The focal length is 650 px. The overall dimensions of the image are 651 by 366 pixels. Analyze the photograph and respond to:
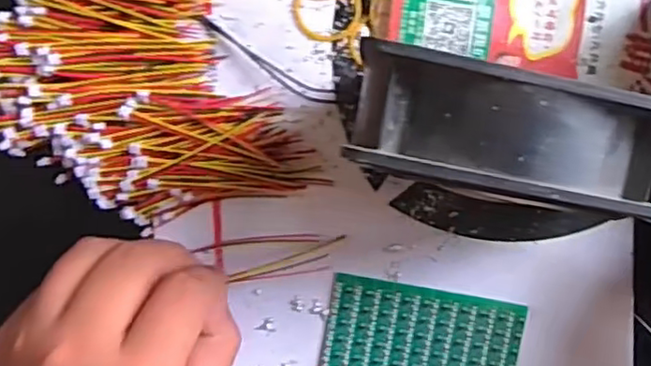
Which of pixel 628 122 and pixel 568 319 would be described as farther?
pixel 568 319

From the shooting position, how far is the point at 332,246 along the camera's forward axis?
1.069ft

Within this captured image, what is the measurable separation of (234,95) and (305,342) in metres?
0.126

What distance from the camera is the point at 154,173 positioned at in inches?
12.46

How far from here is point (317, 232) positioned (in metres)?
0.326

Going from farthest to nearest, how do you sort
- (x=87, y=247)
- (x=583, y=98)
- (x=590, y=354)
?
(x=590, y=354) > (x=87, y=247) > (x=583, y=98)

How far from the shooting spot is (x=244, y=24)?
12.97 inches

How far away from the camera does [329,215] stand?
32.6 cm

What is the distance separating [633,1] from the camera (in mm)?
315

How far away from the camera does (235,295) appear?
32.9cm

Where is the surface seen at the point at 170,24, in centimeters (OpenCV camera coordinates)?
(-7.0, -7.2, 32.7)

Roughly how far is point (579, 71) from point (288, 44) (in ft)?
0.472

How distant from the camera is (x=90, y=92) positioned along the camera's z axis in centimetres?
32.5

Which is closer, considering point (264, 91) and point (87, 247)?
point (87, 247)

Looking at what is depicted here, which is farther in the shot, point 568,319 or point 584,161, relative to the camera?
point 568,319

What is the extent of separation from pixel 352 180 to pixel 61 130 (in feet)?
0.445

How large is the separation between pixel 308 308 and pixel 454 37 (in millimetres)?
152

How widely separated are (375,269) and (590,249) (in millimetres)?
111

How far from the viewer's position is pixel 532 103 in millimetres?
203

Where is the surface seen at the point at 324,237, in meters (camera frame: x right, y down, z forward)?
(0.000, 0.028, 0.326)

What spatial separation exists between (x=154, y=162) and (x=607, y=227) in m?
0.224

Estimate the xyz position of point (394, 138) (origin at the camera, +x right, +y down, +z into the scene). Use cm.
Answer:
(2.4, -1.5, 22.3)

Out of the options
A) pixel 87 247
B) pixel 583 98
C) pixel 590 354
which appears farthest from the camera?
pixel 590 354
